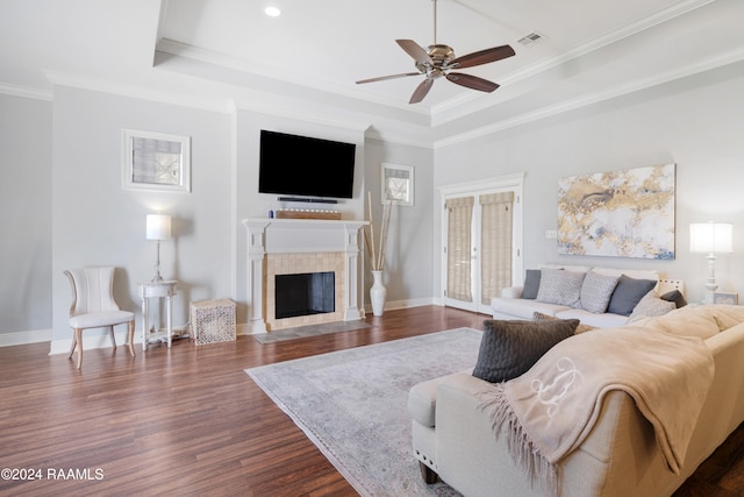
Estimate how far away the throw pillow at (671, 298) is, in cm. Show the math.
Edge pixels: (661, 299), (679, 290)
Real size ≈ 18.8 cm
Apparent size = √((679 - 661)² + (299 - 290)²) = 20 px
Focal length ≈ 380 px
Distance = focal length × real size / apparent size = 380 × 18.8 / 20 = 357.2 cm
